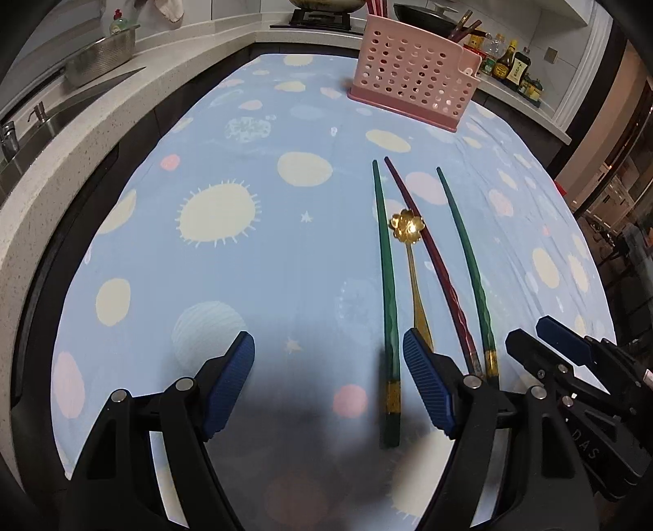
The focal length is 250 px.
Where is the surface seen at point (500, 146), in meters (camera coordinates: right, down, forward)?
(0.326, -0.223, 0.349)

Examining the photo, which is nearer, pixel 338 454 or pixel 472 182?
pixel 338 454

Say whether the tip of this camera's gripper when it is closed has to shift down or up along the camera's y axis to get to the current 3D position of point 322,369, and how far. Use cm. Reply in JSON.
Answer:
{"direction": "down", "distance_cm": 2.3}

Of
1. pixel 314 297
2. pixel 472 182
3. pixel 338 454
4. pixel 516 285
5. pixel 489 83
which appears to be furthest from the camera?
pixel 489 83

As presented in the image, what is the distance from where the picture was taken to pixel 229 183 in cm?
19.0

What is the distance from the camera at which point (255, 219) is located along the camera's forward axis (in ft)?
0.576

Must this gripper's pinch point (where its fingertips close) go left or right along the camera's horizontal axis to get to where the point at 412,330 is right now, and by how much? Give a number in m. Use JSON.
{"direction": "right", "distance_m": 0.041}

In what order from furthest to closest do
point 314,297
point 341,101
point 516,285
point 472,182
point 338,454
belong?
point 341,101
point 472,182
point 516,285
point 314,297
point 338,454

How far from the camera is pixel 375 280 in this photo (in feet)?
0.538

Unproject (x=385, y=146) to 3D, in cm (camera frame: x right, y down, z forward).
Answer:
(6.5, -13.2, 25.3)

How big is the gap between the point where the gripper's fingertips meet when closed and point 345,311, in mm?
24

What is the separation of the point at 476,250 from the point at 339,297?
135 millimetres

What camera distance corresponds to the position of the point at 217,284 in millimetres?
146

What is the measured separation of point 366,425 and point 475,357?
86mm

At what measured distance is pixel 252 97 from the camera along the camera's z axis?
27.8 centimetres

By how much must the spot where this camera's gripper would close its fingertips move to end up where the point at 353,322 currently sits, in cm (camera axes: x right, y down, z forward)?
(1.6, 0.0, 1.6)

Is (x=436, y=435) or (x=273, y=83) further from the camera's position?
(x=273, y=83)

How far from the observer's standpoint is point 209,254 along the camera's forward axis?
156 millimetres

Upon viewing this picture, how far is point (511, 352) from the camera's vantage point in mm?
120

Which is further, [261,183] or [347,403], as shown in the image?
[261,183]

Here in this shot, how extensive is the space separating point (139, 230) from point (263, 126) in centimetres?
16.9

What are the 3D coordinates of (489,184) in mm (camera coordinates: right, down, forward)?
(205, -102, 258)

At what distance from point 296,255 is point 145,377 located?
12.6cm

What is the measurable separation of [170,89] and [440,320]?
0.439 meters

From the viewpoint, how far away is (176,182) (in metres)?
0.183

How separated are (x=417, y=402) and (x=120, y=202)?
0.912 ft

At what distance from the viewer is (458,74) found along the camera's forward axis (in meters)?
0.244
